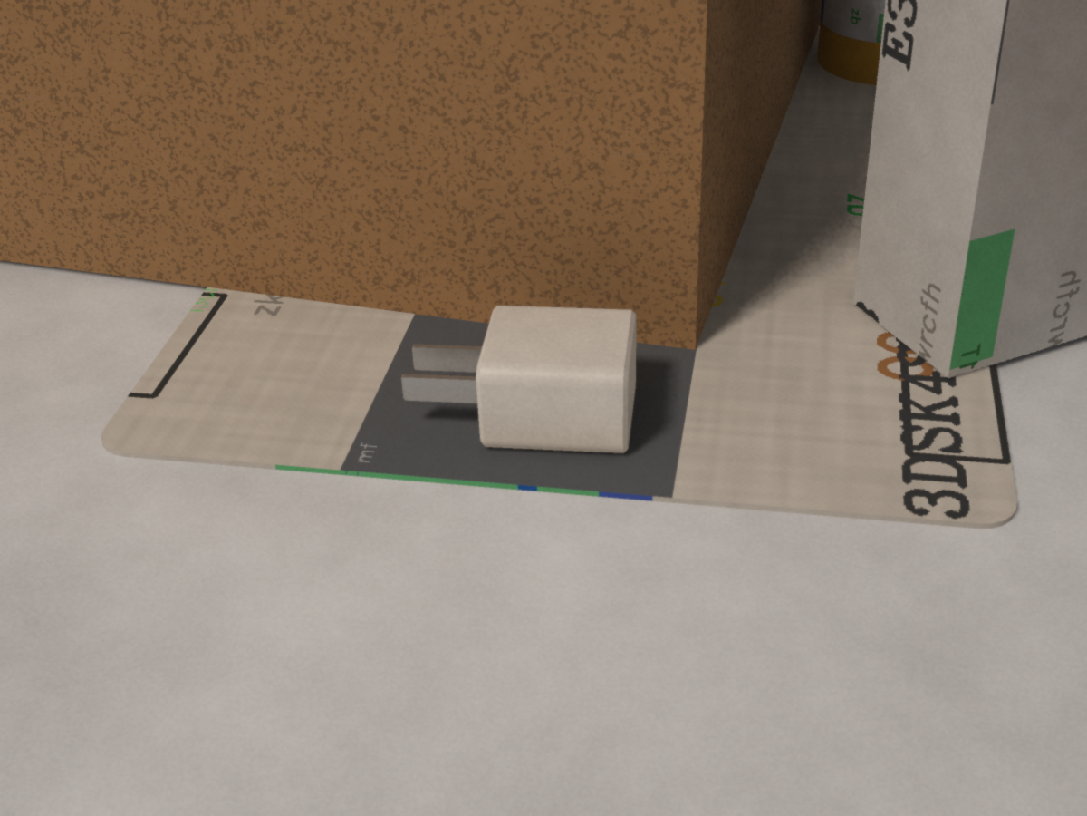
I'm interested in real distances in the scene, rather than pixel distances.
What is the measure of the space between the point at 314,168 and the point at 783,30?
0.162 metres

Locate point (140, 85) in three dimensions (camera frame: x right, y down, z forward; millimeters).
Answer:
(-101, -81, 360)

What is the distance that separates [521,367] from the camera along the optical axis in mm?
312

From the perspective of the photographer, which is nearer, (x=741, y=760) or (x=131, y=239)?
(x=741, y=760)

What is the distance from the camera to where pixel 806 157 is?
1.462 feet

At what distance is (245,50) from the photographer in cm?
34.5

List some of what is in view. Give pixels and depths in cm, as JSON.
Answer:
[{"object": "charger", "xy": [541, 378], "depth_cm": 31.1}]

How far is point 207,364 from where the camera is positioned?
358 mm

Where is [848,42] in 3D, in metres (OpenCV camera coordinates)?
(0.104, -0.125, 0.489)

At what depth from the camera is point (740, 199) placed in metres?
0.398

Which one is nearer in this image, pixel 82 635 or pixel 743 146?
pixel 82 635

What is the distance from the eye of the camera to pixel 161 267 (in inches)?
15.40

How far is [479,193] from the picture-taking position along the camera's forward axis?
0.349 metres

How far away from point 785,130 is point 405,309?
0.158 metres

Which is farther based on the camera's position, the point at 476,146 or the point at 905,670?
the point at 476,146

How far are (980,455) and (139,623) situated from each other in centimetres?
18.3

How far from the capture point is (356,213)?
0.363 m

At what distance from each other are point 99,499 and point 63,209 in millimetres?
109
